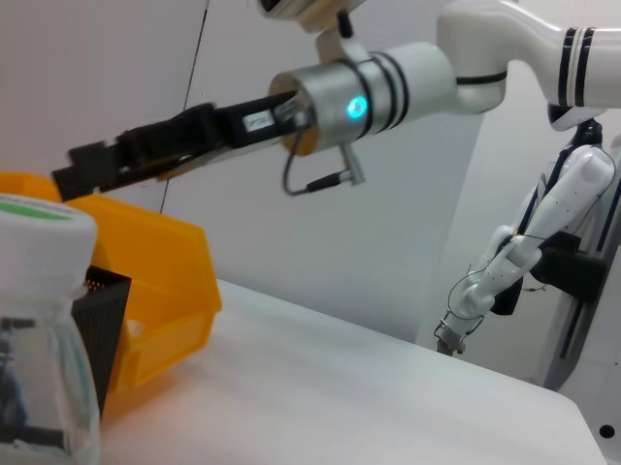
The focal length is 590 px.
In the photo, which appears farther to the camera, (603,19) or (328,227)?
(603,19)

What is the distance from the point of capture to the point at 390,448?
1.534 feet

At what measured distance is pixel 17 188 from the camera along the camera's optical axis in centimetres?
52.9

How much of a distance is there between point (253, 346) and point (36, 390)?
466 mm

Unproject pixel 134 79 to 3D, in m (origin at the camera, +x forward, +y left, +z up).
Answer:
(0.713, 0.203, 0.186)

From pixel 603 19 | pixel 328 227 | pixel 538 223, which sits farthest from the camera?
pixel 603 19

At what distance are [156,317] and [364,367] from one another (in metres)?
0.239

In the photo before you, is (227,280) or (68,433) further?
(227,280)

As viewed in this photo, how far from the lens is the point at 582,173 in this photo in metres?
1.769

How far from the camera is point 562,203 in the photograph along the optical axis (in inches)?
70.27

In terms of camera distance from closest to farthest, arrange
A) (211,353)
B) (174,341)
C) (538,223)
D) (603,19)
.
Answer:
(174,341)
(211,353)
(538,223)
(603,19)

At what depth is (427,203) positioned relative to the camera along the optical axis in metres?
0.777

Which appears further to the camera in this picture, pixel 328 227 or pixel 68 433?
pixel 328 227

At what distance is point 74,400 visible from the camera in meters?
0.154

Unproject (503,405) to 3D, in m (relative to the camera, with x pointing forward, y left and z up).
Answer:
(0.626, -0.209, -0.180)

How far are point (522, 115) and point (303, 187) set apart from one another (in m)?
1.823

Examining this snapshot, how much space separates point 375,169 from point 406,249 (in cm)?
11.5

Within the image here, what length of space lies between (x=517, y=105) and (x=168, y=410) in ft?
7.349

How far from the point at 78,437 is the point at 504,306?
1973 millimetres

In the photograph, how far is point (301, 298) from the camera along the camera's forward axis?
0.822m

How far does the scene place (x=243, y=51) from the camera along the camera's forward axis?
0.808 m

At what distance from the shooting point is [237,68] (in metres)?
0.812

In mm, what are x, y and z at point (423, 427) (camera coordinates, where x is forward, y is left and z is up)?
(520, -104, -169)
